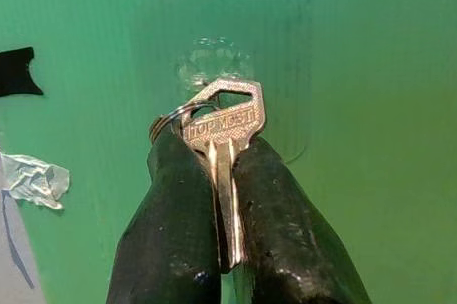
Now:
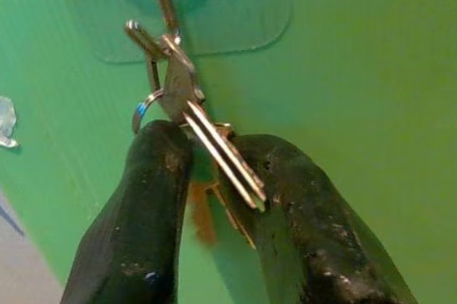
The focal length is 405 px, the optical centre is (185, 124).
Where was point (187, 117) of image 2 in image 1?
moved
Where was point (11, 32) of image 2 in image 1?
[88, 122]
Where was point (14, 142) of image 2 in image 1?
[60, 205]
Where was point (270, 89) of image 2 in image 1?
hidden
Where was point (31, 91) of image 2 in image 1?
[90, 168]
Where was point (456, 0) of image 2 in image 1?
[416, 154]
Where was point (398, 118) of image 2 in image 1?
[375, 228]
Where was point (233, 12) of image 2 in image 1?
[266, 138]
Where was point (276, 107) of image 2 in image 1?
hidden
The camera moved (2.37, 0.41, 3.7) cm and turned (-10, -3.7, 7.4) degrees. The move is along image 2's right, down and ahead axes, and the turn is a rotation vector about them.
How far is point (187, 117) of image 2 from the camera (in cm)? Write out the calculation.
In image 1: it moved, so can't triangulate
Depth ~ 10.9 cm
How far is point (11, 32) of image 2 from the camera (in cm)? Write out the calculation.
In image 1: (88, 122)
Lens distortion: small
With the camera's turn undone = (88, 122) rotated by (10, 3.7, -7.4) degrees = (110, 62)
Shift in x = 110 - 11 = 99 px
Pixels from centre = 110 - 185 = -75 px
Depth = (focal length * move right - pixels from centre * move ahead) / shift = (405 * 2.37 - (-75) * 3.7) / 99 = (959.85 - (-277.5)) / 99 = 1237.35 / 99 = 12.5 cm
